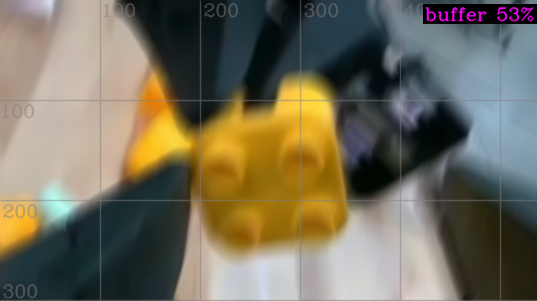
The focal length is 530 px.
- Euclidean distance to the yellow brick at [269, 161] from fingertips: 1.1 centimeters.
